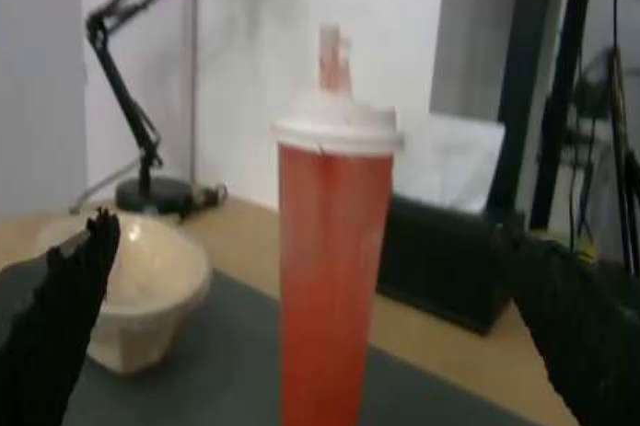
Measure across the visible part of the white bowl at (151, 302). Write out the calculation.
Physical span ~ 14.5 cm
Opposite edges: (136, 371), (169, 226)
Span in the image = sqrt((169 - 136)**2 + (371 - 226)**2) = 149 px
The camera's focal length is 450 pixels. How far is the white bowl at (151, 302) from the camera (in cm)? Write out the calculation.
Distance from the camera = focal length * physical span / span in the image = 450 * 14.5 / 149 = 43.8 cm
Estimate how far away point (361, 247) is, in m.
0.281
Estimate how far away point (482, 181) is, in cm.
54.8
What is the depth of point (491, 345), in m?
0.491
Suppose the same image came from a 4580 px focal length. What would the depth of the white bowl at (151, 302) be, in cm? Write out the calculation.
Distance from the camera = focal length * physical span / span in the image = 4580 * 14.5 / 149 = 445.7 cm
